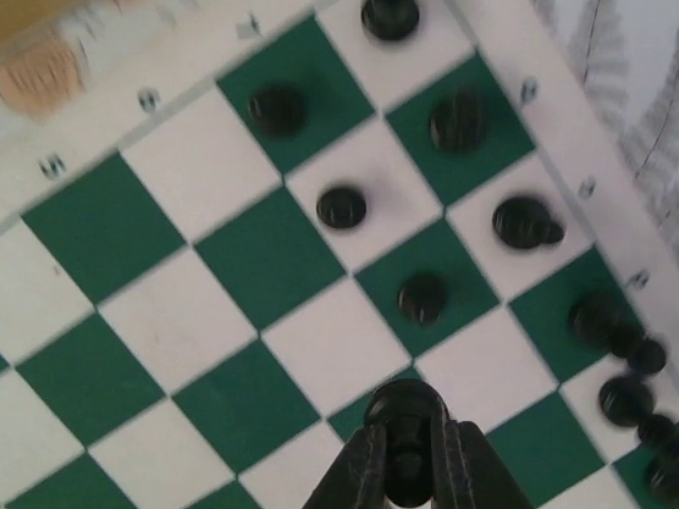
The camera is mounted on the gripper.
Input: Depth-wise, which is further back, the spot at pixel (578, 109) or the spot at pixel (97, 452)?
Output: The farther one is the spot at pixel (97, 452).
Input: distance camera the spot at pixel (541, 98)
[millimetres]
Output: The camera is 160mm from the spot at pixel (541, 98).
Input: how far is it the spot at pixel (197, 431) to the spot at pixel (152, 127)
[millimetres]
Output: roughly 102mm
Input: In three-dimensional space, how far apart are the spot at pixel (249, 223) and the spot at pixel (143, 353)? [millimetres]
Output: Close to 57mm.
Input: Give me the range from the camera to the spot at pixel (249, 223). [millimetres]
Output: About 174mm from the camera.
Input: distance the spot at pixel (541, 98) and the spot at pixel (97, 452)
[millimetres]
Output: About 191mm, straight-line.
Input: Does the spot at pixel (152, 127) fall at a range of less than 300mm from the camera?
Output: Yes
